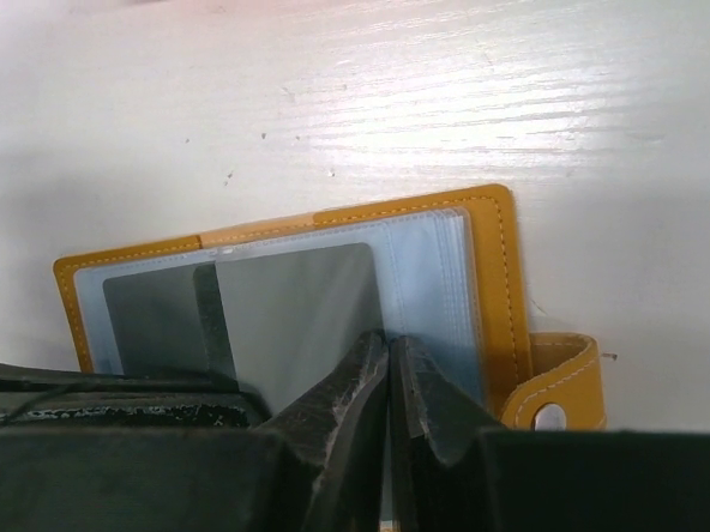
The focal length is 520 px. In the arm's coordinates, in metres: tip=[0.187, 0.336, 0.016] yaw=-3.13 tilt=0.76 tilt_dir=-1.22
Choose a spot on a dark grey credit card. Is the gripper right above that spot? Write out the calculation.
Dark grey credit card: pixel (301, 312)
Where the gripper would land: (389, 348)
Gap right in the picture ≈ -0.028 m
Gap up in the picture ≈ 0.008 m
Picture right, in the arm's axes = (cos(yaw), sin(yaw)) = (cos(-3.13), sin(-3.13)) = (-1.000, -0.012)
Picture up, in the arm's axes = (-sin(yaw), cos(yaw)) = (0.012, -1.000)
Move = gap right × picture right + gap up × picture up = -0.028 × (-1.000, -0.012) + 0.008 × (0.012, -1.000) = (0.028, -0.008) m
New position = tip + move = (0.187, 0.336) + (0.028, -0.008) = (0.215, 0.328) m
Length of the move = √(0.028² + (-0.008)²) = 0.029 m
Lined up (within 0.02 m)? 0.029 ≥ 0.02, so no
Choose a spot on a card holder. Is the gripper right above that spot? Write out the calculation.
Card holder: pixel (495, 270)
Where the gripper would land: (389, 348)
Gap right in the picture ≈ 0.029 m
Gap up in the picture ≈ 0.024 m
Picture right, in the arm's axes = (cos(yaw), sin(yaw)) = (cos(-3.13), sin(-3.13)) = (-1.000, -0.012)
Picture up, in the arm's axes = (-sin(yaw), cos(yaw)) = (0.012, -1.000)
Move = gap right × picture right + gap up × picture up = 0.029 × (-1.000, -0.012) + 0.024 × (0.012, -1.000) = (-0.029, -0.024) m
New position = tip + move = (0.187, 0.336) + (-0.029, -0.024) = (0.158, 0.312) m
Length of the move = √((-0.029)² + (-0.024)²) = 0.038 m
Lined up (within 0.02 m)? 0.038 ≥ 0.02, so no
